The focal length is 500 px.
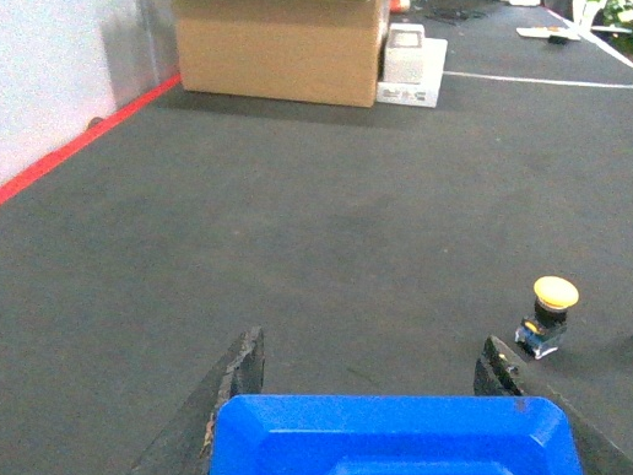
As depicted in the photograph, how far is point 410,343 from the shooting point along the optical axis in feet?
1.662

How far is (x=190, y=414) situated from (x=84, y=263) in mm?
614

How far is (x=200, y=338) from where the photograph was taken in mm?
516

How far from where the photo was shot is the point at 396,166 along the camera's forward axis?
876 mm

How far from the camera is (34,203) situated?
2.473ft

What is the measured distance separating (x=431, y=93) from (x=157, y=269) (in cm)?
78.3

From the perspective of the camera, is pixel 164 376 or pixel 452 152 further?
pixel 452 152

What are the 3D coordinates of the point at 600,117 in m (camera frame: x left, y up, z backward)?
(-0.646, 0.275, -1.113)

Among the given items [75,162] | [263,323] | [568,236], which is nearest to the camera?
[263,323]

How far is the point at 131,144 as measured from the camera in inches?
37.23

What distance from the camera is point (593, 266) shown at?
627mm

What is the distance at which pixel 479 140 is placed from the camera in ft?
3.243

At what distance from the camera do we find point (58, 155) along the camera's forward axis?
35.63 inches

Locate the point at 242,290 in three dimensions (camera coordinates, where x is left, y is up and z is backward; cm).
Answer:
(8.7, -6.2, -58.2)

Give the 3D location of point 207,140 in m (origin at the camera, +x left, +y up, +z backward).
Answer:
(0.209, 0.186, -0.961)

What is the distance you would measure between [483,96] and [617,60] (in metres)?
0.689

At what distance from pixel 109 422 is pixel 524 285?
0.470 meters

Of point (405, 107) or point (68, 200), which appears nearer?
point (68, 200)

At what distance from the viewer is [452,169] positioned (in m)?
0.870

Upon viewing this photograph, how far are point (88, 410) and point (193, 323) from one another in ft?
0.434

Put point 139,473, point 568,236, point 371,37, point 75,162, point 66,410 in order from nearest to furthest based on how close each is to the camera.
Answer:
point 139,473 → point 66,410 → point 568,236 → point 75,162 → point 371,37

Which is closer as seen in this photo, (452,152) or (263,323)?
(263,323)

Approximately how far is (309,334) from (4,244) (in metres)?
0.438
